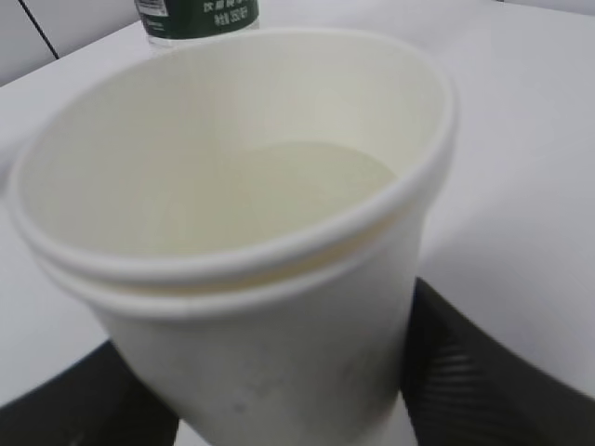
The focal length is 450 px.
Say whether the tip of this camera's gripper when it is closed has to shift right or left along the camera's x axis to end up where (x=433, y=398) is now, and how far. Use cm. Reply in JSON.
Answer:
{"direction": "right", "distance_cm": 2.8}

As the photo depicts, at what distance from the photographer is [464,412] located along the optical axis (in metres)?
0.075

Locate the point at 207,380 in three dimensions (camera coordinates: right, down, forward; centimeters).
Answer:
(-1.5, 2.8, 7.4)

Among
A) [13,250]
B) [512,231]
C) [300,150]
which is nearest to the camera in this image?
[300,150]

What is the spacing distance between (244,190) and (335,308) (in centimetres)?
6.2

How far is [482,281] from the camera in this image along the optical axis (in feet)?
0.615

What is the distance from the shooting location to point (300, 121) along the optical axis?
11.3cm

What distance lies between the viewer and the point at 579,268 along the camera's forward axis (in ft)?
0.591

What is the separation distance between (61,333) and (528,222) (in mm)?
230

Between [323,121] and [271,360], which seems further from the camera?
[323,121]

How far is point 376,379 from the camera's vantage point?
0.306ft

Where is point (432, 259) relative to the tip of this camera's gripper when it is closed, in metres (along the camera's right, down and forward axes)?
(0.060, -0.002, 0.081)

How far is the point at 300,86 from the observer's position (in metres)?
0.107

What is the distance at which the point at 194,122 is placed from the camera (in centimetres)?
11.2

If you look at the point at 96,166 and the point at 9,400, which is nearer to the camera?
the point at 96,166

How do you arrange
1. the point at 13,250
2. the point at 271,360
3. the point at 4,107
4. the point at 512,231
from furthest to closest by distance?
the point at 4,107 → the point at 13,250 → the point at 512,231 → the point at 271,360

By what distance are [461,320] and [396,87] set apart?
4.9 centimetres

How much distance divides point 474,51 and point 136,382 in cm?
32.2

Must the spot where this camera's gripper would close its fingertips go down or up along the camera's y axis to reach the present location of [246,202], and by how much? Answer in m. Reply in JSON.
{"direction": "up", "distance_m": 0.027}

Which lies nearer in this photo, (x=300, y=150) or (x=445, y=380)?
(x=445, y=380)

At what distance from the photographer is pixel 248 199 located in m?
0.124

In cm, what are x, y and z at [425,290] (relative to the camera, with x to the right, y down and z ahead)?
(2.9, 2.0, 10.6)

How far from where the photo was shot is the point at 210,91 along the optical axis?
0.109m

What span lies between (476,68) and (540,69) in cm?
3.9

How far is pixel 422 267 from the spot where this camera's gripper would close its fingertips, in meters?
0.097

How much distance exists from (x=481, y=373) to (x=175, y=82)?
8.6cm

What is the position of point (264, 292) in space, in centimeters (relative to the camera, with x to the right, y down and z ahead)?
(-0.5, 1.1, 6.1)
